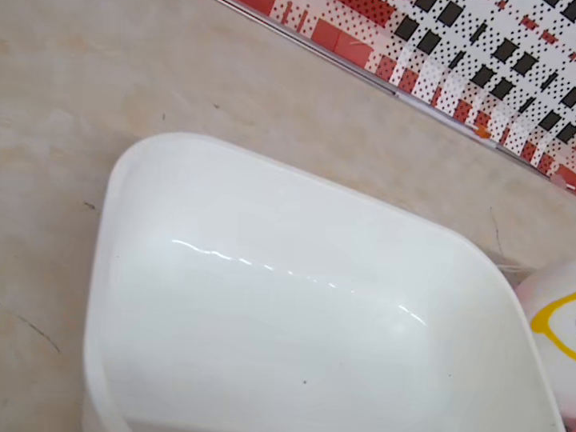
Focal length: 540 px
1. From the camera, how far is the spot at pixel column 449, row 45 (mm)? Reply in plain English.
It's roughly 617 millimeters from the lens.
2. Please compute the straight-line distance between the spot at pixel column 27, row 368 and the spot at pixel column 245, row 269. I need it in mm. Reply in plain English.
The distance is about 127 millimeters.
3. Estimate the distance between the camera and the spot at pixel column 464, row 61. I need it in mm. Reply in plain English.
The camera is 628 millimeters from the spot at pixel column 464, row 61.
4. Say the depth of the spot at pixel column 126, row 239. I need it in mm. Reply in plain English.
I'd say 278 millimeters.
